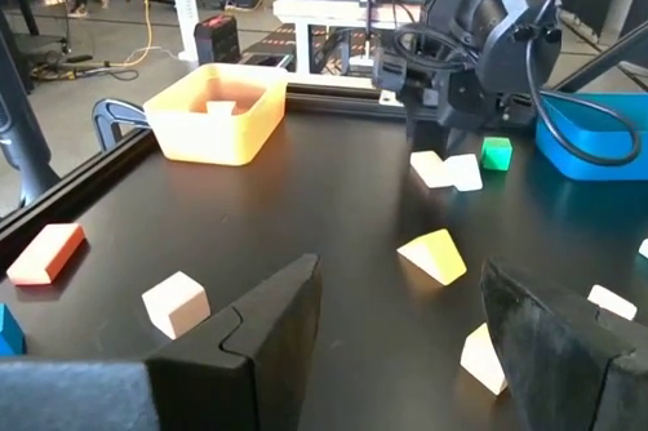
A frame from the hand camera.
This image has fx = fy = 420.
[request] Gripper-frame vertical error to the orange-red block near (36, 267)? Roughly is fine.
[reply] 4 inches down
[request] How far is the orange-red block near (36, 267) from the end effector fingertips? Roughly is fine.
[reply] ~14 inches
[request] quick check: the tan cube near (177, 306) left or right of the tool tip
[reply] left
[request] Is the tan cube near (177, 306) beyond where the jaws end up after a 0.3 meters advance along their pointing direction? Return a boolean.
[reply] false
